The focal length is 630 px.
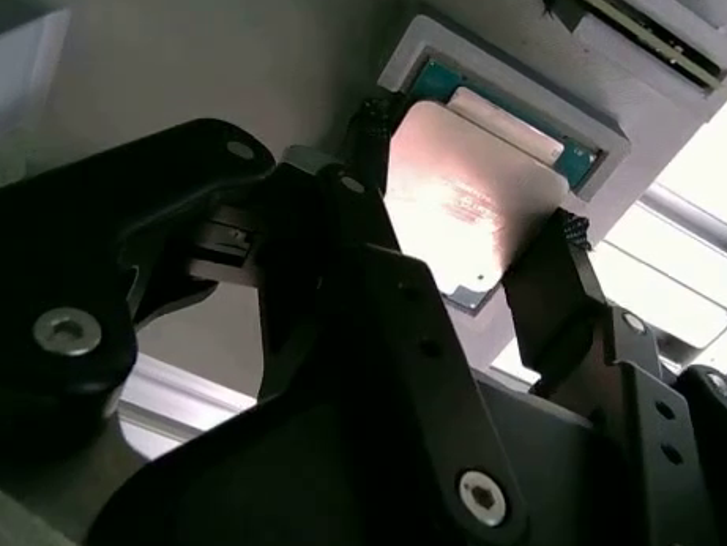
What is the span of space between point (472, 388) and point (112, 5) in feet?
0.395

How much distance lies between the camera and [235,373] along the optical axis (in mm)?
207

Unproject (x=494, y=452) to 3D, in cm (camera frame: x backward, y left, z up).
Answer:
(-6.9, -1.4, -2.0)

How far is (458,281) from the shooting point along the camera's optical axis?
6.14 inches

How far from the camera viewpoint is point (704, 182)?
0.525 feet

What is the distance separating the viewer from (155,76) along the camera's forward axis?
150mm

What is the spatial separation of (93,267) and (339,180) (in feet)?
0.154

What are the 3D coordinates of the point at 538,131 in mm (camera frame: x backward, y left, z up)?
(-135, -39, 31)

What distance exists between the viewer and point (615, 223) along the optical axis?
6.36 inches

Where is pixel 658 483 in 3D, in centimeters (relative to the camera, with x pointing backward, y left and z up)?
(-7.6, -3.6, -2.6)

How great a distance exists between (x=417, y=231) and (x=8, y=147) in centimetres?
10.7

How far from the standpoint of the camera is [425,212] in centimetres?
14.5

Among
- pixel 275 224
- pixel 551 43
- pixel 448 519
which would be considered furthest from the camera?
pixel 551 43

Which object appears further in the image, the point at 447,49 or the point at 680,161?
the point at 680,161

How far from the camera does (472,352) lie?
7.52 inches

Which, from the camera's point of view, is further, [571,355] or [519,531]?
[571,355]

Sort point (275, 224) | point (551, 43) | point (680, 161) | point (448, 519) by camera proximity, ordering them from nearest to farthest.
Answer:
point (448, 519) < point (275, 224) < point (551, 43) < point (680, 161)

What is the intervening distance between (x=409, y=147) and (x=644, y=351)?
6.4cm

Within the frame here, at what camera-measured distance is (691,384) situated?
0.105 meters

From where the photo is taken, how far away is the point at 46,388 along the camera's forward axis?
6.2cm

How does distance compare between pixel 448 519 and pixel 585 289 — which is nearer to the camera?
pixel 448 519

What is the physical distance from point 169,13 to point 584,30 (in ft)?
0.298
